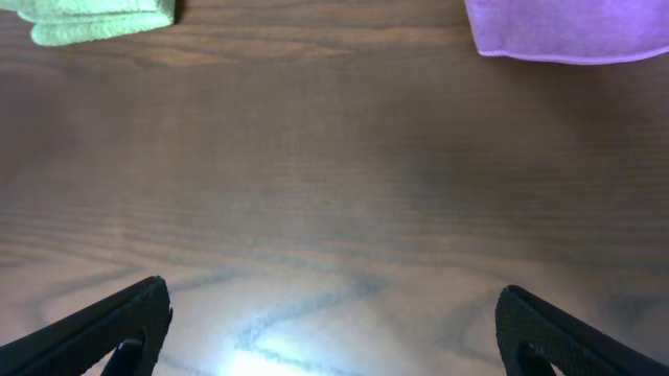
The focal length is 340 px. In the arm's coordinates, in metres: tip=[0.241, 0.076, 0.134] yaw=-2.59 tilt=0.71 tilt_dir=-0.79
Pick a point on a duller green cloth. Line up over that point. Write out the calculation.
Duller green cloth: at (73, 21)
Spot straight below the gripper: (374, 291)
Offset right in the picture ≈ -0.274 m
Offset up in the picture ≈ 0.242 m
Picture right, in the arm's axes = (cos(yaw), sin(yaw)) = (cos(-2.59), sin(-2.59)) = (-0.852, -0.524)
Picture up, in the arm's axes = (-sin(yaw), cos(yaw)) = (0.524, -0.852)
Move = offset right × picture right + offset up × picture up = -0.274 × (-0.852, -0.524) + 0.242 × (0.524, -0.852) = (0.360, -0.063) m
Goal = tip + move = (0.241, 0.076) + (0.360, -0.063) = (0.601, 0.013) m
Distance to move = √(0.360² + (-0.063)²) = 0.365 m
Lined up before moving (within 0.02 m)? 0.365 ≥ 0.02, so no
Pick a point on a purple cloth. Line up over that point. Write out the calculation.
Purple cloth: at (572, 31)
Spot straight below the gripper: (374, 291)
Offset right in the picture ≈ 0.142 m
Offset up in the picture ≈ 0.171 m
Picture right, in the arm's axes = (cos(yaw), sin(yaw)) = (cos(-2.59), sin(-2.59)) = (-0.852, -0.524)
Picture up, in the arm's axes = (-sin(yaw), cos(yaw)) = (0.524, -0.852)
Move = offset right × picture right + offset up × picture up = 0.142 × (-0.852, -0.524) + 0.171 × (0.524, -0.852) = (-0.031, -0.220) m
Goal = tip + move = (0.241, 0.076) + (-0.031, -0.220) = (0.210, -0.144) m
Distance to move = √((-0.031)² + (-0.220)²) = 0.222 m
Lined up before moving (within 0.02 m)? 0.222 ≥ 0.02, so no
